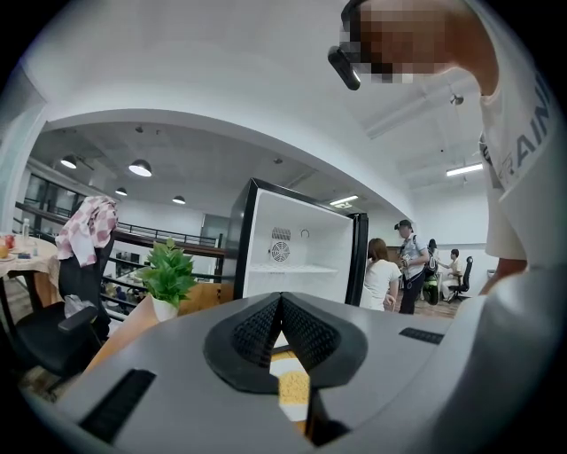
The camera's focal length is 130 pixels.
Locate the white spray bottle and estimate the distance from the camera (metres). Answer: Not in frame.
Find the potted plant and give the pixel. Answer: (168, 278)
